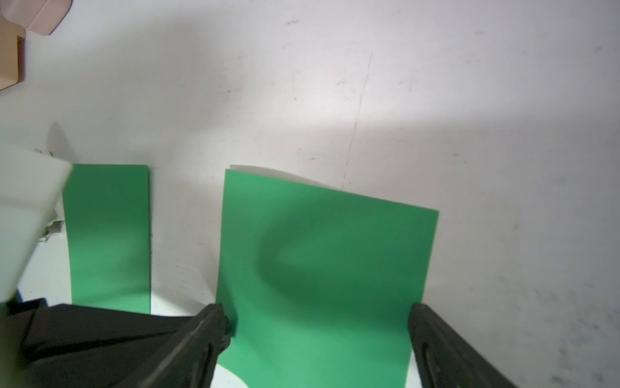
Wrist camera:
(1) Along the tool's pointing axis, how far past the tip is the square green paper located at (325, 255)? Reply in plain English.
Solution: For the fingertips to be even with the square green paper located at (325, 255), the arm must advance 25 millimeters.
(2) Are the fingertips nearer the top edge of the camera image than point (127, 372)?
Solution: Yes.
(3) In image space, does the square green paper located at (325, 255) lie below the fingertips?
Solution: No.
